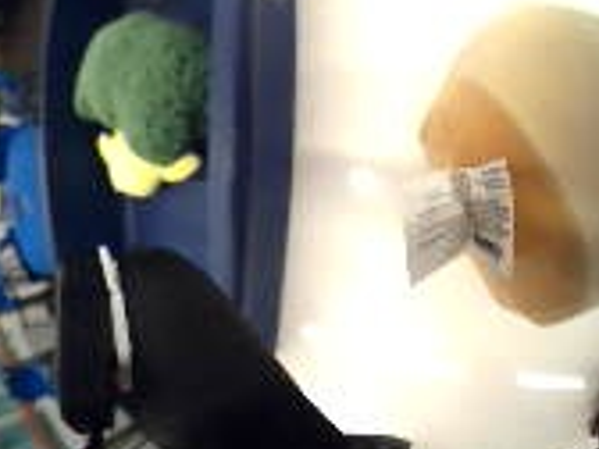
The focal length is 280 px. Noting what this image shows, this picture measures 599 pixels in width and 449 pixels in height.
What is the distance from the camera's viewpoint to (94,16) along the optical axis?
183mm

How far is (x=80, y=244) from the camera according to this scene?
0.24m

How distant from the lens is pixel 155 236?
27.7cm

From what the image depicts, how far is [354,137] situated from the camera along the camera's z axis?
194mm

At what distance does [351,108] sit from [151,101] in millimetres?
135

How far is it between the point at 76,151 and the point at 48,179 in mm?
44

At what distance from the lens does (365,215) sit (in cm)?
20.5

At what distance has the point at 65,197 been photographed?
0.717 ft

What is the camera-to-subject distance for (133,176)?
0.683 ft

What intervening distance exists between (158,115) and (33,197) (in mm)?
718

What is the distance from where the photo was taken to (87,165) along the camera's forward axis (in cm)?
23.1

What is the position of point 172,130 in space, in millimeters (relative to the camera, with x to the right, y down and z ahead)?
(-73, -56, 146)

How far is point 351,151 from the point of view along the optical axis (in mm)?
197

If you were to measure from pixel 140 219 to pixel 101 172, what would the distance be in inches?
2.81

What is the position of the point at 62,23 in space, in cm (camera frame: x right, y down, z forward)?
(-22.6, -20.3, 15.7)

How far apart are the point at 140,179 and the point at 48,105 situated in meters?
0.13

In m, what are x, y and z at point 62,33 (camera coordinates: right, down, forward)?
(-0.226, -0.191, 0.162)
